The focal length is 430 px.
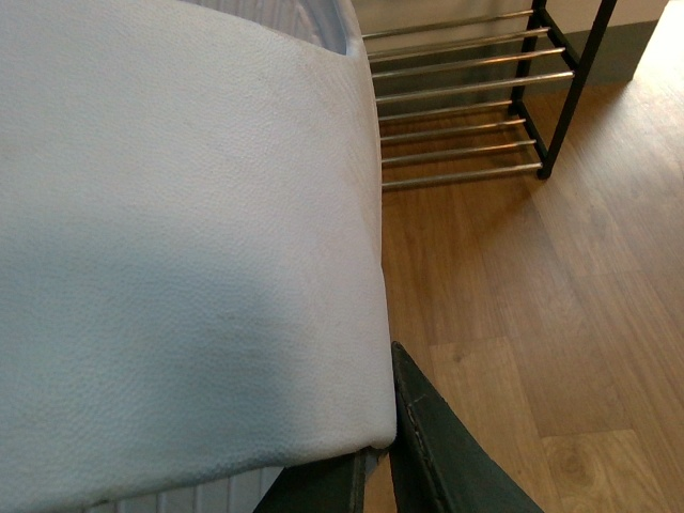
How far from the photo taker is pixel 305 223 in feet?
0.223

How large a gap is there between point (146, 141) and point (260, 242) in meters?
0.022

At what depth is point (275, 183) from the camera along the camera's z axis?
2.63 inches

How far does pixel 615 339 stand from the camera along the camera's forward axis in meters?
0.544

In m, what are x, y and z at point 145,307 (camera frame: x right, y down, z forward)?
(-0.027, 0.006, 0.057)

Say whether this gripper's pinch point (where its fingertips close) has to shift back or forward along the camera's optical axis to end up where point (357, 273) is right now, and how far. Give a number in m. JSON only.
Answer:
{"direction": "back", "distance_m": 0.024}

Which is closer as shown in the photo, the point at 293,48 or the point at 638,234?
the point at 293,48

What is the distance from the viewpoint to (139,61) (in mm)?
65

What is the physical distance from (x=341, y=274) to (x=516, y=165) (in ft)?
2.420

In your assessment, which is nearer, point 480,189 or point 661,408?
point 661,408

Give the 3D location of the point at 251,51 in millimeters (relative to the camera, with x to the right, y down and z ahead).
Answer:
(-15, -36, 72)

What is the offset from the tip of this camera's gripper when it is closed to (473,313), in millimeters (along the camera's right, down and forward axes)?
(172, 49, 482)

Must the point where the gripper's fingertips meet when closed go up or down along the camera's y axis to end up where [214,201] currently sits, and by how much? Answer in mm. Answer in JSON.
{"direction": "up", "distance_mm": 31}

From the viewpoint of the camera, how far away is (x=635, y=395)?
0.503 m

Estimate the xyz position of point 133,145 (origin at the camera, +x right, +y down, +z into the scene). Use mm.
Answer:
(-30, -17, 61)

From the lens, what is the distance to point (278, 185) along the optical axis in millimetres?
67

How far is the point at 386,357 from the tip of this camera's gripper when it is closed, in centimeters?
1.9

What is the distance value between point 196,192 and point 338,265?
0.99 inches

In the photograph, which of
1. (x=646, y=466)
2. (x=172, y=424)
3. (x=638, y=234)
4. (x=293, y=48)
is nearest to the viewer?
(x=172, y=424)

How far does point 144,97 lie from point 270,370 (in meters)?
0.045

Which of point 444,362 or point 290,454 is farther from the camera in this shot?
point 444,362

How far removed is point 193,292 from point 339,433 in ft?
0.095

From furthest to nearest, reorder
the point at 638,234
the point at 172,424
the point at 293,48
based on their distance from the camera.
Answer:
1. the point at 638,234
2. the point at 293,48
3. the point at 172,424

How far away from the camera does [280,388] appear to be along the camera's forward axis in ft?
0.200

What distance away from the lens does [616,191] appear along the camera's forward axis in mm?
674

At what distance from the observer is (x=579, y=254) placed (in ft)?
2.025
